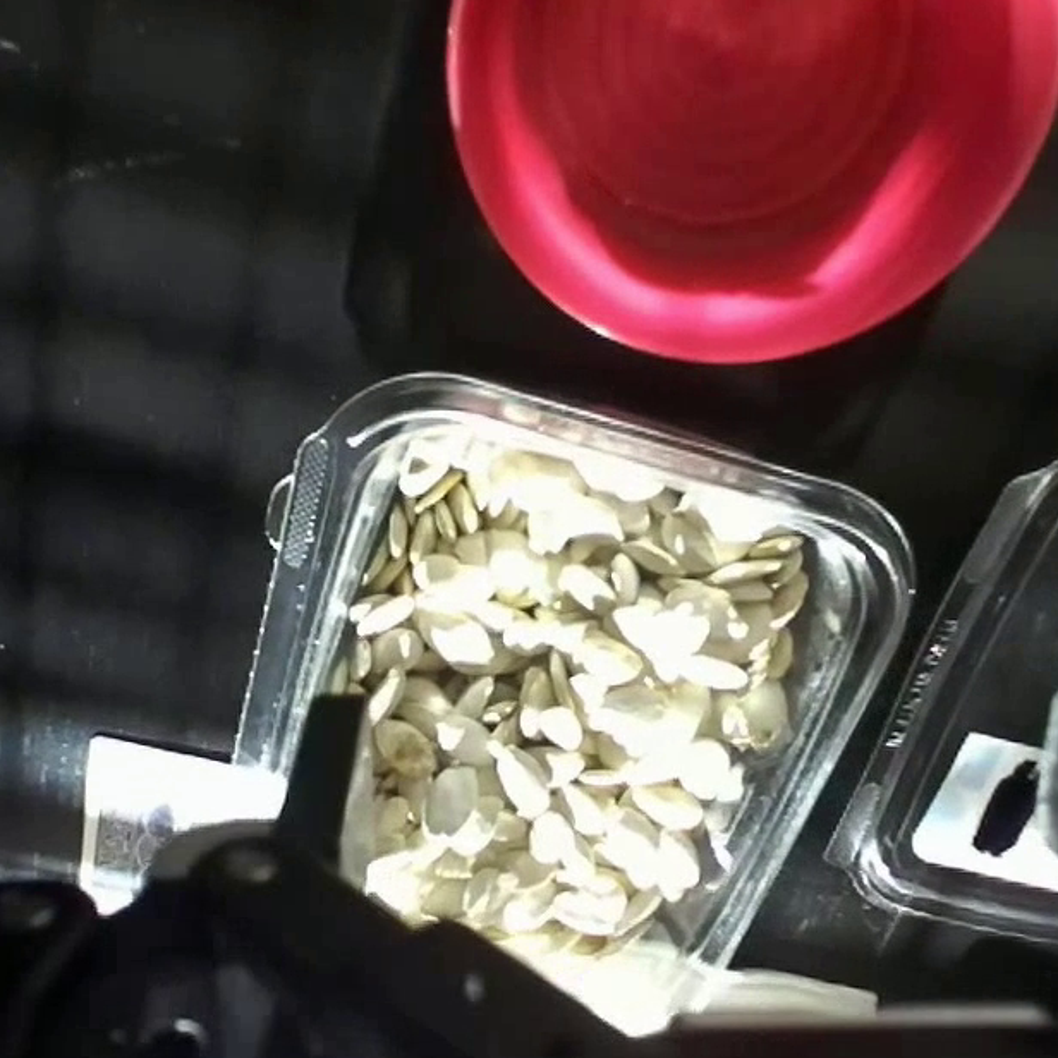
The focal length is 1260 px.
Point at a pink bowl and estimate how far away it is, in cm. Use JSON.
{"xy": [753, 122], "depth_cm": 28.2}
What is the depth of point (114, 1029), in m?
0.110
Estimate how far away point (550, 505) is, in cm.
30.7
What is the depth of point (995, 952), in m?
0.416
